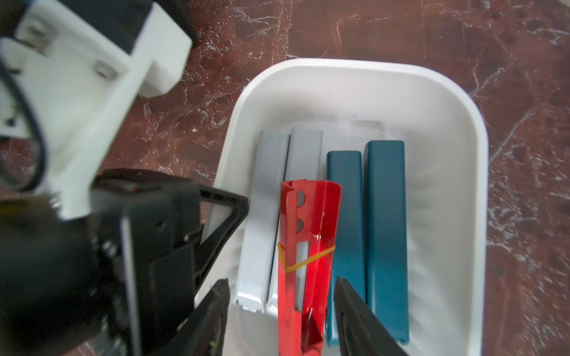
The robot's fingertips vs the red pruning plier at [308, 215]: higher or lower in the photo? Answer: Lower.
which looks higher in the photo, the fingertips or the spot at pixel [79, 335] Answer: The fingertips.
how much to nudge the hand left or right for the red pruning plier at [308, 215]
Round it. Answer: Right: 2 cm.
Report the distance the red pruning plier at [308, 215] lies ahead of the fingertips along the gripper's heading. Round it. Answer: 6 cm.
